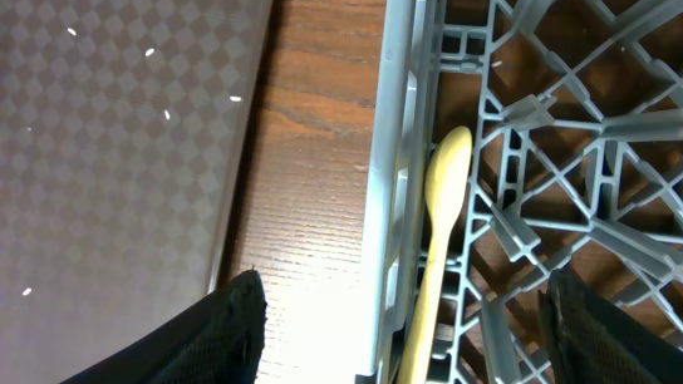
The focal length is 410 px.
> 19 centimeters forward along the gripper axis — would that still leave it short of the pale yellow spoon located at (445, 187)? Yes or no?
no
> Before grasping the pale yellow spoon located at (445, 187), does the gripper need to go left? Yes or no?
no
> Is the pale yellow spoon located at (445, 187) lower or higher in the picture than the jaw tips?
higher
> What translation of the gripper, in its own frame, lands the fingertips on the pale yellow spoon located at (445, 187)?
right by 2.4 centimeters / down by 3.1 centimeters / forward by 11.3 centimeters
